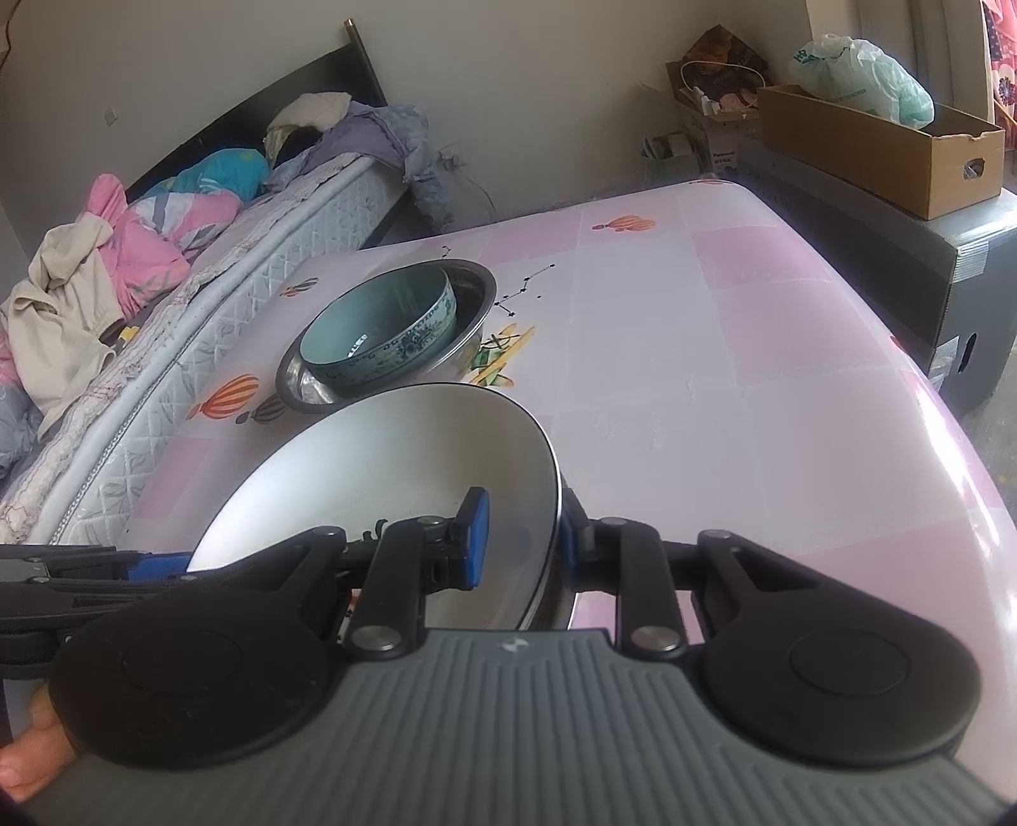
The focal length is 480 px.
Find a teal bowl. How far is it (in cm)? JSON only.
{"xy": [372, 314], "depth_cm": 35.5}
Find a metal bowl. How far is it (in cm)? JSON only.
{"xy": [298, 388], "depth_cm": 29.8}
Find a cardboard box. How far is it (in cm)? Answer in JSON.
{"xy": [881, 164], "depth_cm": 45.7}
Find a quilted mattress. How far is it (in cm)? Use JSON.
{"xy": [351, 210], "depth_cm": 124.2}
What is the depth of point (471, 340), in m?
0.28
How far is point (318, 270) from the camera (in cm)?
57.9
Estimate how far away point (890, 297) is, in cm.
53.4
